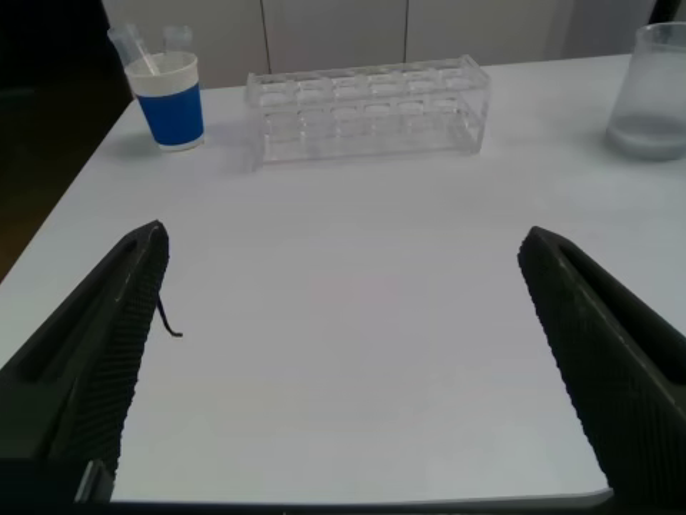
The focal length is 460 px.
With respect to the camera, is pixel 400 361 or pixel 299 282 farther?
pixel 299 282

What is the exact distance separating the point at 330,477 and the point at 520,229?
0.838ft

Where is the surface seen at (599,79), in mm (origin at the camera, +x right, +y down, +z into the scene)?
(332, -232, 629)

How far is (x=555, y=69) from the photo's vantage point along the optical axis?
65.9 centimetres

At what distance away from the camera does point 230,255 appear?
37.9 cm

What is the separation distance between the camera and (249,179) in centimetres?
46.8

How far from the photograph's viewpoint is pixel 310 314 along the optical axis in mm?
329

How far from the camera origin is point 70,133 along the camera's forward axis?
7.919ft

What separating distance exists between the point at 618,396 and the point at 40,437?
9.3 cm

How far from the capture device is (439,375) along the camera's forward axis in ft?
0.952

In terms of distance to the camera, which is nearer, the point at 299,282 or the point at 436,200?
the point at 299,282

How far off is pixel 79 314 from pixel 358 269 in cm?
28.7

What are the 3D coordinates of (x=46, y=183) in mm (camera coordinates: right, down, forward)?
(-1387, -345, 2029)

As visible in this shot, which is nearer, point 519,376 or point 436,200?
point 519,376

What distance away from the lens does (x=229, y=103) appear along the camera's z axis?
618mm

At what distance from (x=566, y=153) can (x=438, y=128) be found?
13.1 cm

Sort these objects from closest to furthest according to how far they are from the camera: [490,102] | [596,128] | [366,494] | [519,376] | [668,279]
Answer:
1. [366,494]
2. [519,376]
3. [668,279]
4. [596,128]
5. [490,102]

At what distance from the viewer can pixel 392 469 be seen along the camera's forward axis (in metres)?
0.247

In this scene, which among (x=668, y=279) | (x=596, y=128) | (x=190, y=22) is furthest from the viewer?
(x=190, y=22)

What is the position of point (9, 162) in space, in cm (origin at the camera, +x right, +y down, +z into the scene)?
(-171.1, -48.9, 220.3)

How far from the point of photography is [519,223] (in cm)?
40.2

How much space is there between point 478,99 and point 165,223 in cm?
32.8

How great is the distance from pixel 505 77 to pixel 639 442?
0.650m
